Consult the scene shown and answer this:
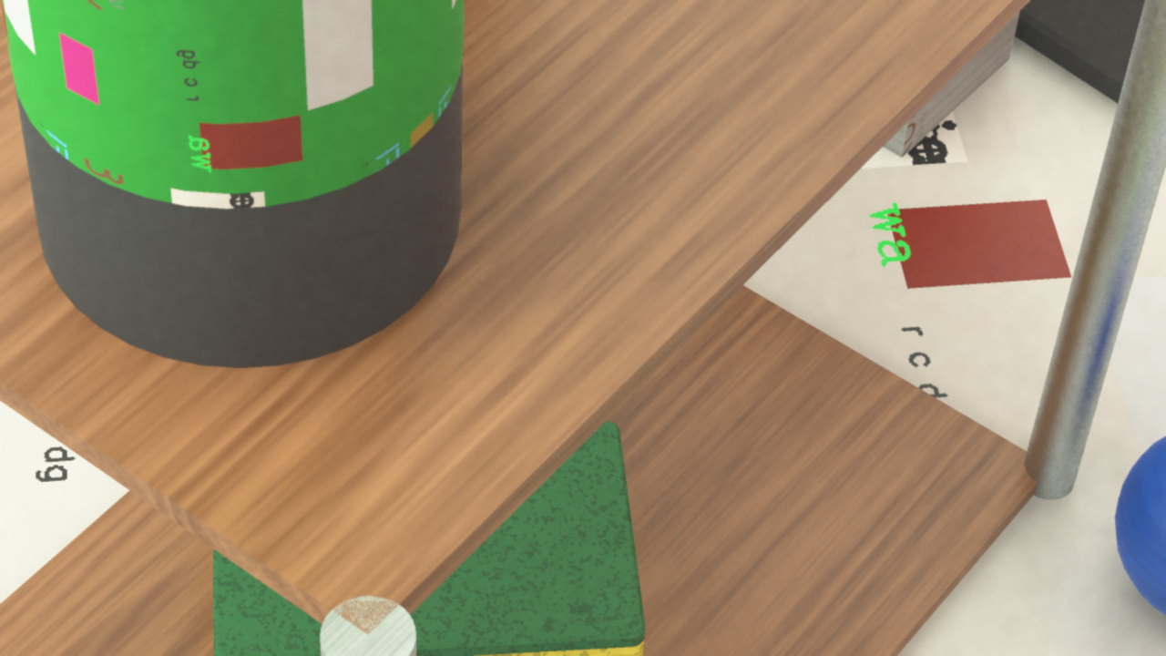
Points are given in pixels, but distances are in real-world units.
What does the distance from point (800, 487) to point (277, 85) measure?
368 millimetres

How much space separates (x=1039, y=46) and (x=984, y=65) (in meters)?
0.027

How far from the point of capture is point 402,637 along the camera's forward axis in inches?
17.20

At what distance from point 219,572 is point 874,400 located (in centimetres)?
19.9

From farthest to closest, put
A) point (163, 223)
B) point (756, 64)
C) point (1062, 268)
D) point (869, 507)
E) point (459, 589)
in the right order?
point (1062, 268) → point (869, 507) → point (459, 589) → point (756, 64) → point (163, 223)

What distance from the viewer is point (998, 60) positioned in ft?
2.897

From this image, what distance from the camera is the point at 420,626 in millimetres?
697

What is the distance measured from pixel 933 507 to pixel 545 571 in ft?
0.394

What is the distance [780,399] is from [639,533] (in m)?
0.064

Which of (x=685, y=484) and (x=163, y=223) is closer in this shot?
(x=163, y=223)

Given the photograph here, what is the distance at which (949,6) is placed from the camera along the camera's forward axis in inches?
21.26

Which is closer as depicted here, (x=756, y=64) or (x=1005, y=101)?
(x=756, y=64)

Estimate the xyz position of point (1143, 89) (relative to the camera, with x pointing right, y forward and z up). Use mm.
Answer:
(134, 655, 57)

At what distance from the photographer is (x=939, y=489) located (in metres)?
0.767

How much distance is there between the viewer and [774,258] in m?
0.830

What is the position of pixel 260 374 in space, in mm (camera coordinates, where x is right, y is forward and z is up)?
(-55, 471, -8)

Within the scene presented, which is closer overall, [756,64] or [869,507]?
[756,64]

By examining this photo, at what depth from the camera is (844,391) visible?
2.589 feet

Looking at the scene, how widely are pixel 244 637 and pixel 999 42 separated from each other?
0.331 m

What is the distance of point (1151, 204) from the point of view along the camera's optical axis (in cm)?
68.6

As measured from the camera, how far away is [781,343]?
2.625ft

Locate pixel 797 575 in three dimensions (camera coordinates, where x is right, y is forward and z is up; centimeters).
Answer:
(5.8, 74.6, -6.7)

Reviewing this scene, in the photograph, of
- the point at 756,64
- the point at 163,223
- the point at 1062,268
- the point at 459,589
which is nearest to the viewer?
the point at 163,223
